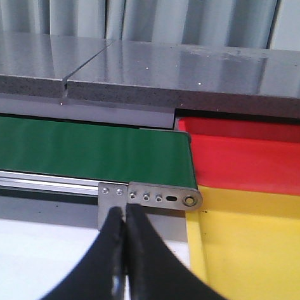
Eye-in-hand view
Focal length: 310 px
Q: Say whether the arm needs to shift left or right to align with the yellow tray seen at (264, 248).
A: right
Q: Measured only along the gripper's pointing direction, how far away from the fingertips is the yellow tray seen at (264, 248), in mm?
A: 194 mm
